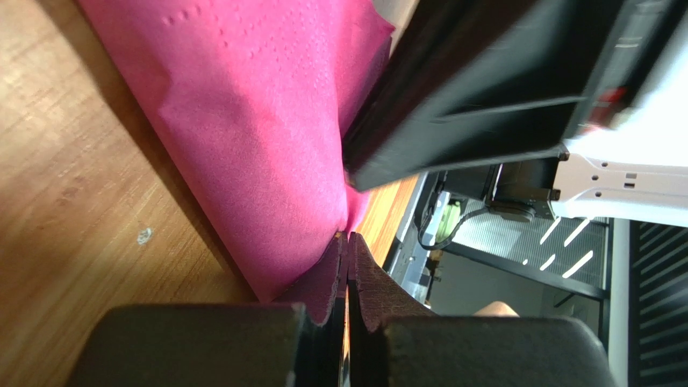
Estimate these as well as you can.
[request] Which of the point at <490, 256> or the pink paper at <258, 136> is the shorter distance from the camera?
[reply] The pink paper at <258, 136>
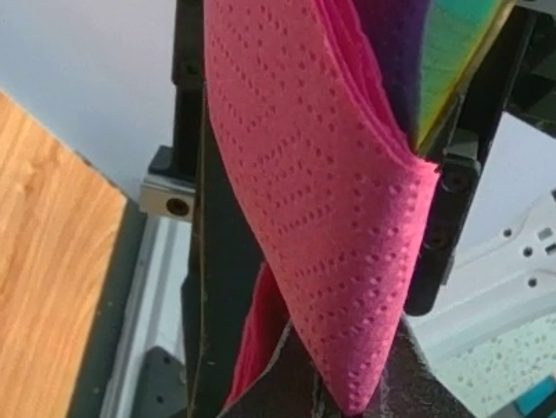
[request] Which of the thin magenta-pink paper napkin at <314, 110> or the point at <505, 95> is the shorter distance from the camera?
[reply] The thin magenta-pink paper napkin at <314, 110>
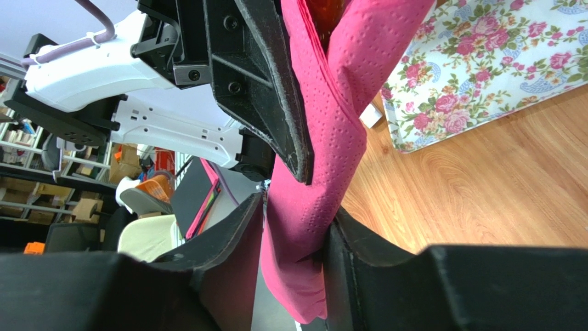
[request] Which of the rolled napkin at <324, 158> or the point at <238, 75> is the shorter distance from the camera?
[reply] The rolled napkin at <324, 158>
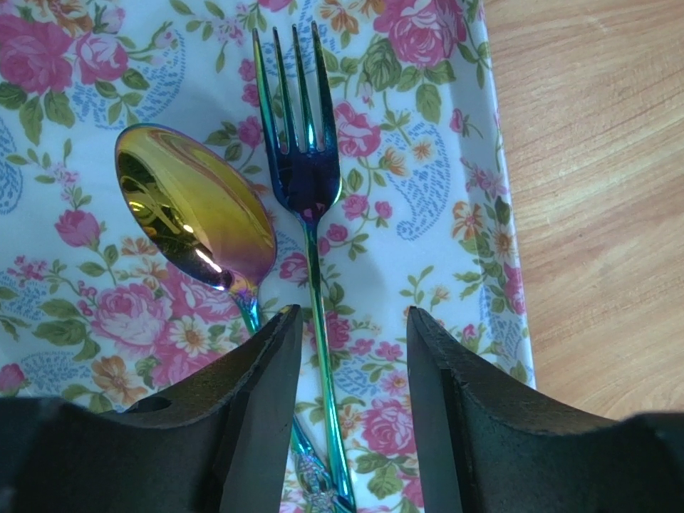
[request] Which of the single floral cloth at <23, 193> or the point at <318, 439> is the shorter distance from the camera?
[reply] The single floral cloth at <23, 193>
